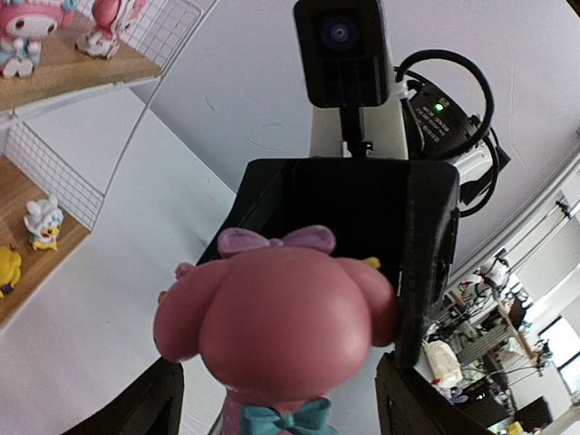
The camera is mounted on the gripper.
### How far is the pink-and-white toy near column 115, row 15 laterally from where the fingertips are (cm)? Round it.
left 12 centimetres

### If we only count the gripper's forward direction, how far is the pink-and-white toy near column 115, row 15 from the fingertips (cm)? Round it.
15 centimetres

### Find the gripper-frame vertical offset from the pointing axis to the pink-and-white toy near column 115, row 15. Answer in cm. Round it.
up 14 centimetres

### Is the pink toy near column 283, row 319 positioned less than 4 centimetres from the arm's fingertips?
no

